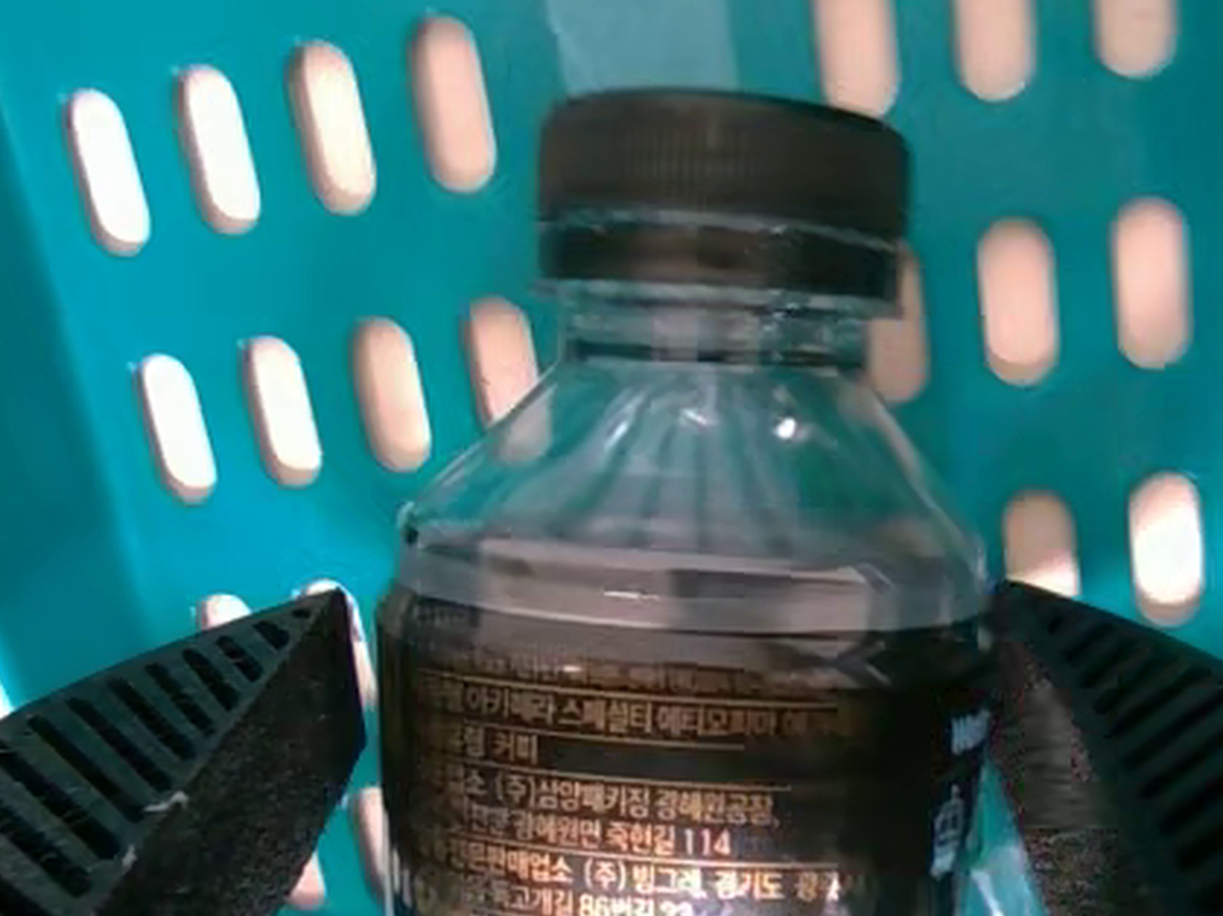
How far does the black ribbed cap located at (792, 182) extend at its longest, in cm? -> Estimated 3.7 centimetres.
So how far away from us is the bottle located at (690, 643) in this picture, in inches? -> 4.1 inches, roughly.
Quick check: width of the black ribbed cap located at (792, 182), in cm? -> I'd put it at 1.7 centimetres.
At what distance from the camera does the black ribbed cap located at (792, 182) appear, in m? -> About 0.107 metres.
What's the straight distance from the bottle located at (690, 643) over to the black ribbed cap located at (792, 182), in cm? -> 4.5 centimetres or so.
